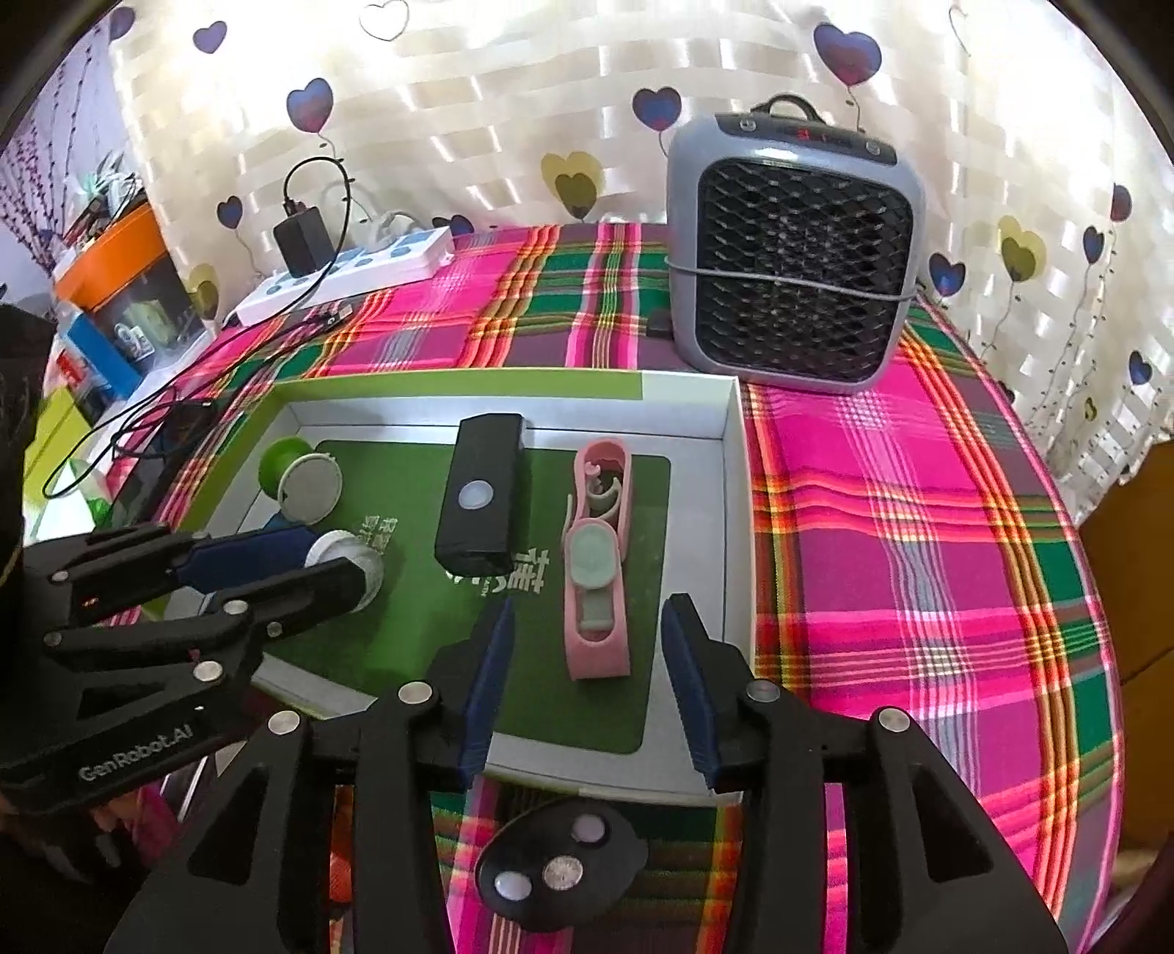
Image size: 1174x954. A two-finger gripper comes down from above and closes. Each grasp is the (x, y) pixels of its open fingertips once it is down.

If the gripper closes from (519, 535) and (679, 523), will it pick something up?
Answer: No

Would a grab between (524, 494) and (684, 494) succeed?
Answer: No

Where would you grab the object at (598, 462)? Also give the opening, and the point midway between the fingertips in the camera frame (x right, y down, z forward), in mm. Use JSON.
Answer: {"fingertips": [[548, 550], [646, 548]], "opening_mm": 34, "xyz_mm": [5, 20, 159]}

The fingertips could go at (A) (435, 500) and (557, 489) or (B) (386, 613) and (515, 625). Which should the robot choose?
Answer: A

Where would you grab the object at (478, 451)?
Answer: [[436, 508], [555, 501]]

